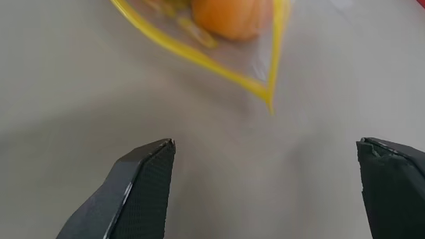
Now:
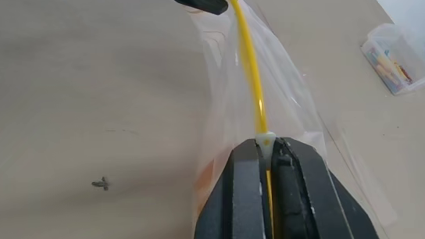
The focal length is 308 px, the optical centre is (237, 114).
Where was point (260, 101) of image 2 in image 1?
out of view
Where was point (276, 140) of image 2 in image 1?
on the gripper
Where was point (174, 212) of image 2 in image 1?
out of view
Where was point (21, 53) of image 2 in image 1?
out of view
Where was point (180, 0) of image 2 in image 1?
out of view
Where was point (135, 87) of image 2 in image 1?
out of view
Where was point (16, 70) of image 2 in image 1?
out of view
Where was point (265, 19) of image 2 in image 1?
out of view
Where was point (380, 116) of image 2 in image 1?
out of view
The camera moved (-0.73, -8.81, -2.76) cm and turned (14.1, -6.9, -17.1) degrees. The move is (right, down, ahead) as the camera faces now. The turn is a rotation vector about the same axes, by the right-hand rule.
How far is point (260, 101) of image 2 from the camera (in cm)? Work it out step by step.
Match in image 1: out of view, so can't triangulate
Estimated depth ≈ 10.7 cm
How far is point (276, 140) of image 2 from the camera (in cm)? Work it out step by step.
Match in image 1: it moves with the camera, so can't triangulate
Estimated depth ≈ 9.0 cm
